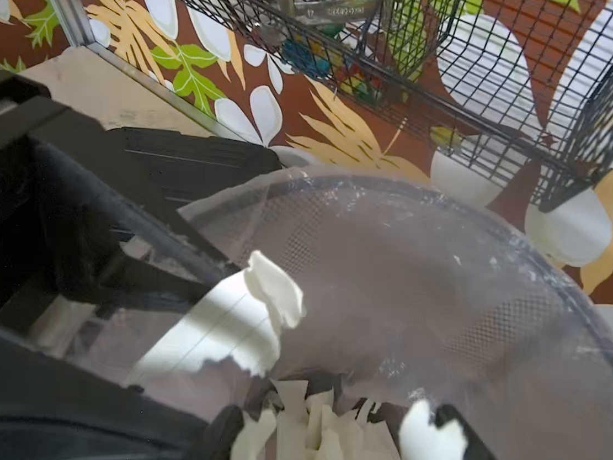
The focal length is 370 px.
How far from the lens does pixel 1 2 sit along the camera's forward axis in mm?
662

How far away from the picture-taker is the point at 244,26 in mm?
258

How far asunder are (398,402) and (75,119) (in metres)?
0.282

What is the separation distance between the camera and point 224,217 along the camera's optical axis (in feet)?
0.618

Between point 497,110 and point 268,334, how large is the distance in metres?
0.305

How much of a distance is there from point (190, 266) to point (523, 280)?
160 millimetres

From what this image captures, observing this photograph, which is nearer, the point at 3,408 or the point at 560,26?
the point at 3,408

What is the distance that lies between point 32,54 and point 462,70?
2.614ft

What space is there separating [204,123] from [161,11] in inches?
6.51

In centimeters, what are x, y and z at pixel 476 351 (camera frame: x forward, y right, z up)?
(23.1, 10.9, -7.1)

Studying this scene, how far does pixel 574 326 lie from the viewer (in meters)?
0.164

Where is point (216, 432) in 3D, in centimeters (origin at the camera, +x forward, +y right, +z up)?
(8.5, -1.9, -4.1)

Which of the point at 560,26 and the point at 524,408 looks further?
the point at 560,26

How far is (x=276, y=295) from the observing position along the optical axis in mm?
124

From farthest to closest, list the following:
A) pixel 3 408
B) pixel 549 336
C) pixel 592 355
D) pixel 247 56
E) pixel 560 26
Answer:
1. pixel 247 56
2. pixel 560 26
3. pixel 549 336
4. pixel 592 355
5. pixel 3 408

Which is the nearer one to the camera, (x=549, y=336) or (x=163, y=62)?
(x=549, y=336)

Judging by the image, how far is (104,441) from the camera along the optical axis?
0.089 metres

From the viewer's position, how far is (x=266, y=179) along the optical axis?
0.196 meters

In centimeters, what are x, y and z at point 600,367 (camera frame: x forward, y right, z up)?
(15.4, 12.9, -5.6)

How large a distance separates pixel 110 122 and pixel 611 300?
717 mm

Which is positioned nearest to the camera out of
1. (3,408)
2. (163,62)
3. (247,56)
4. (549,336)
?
(3,408)

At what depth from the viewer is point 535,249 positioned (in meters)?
0.174

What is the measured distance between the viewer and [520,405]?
0.200 metres
